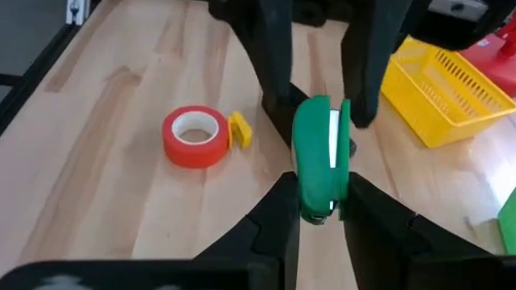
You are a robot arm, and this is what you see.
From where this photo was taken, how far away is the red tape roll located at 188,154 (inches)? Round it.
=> 12 inches
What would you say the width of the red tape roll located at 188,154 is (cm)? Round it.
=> 6 centimeters
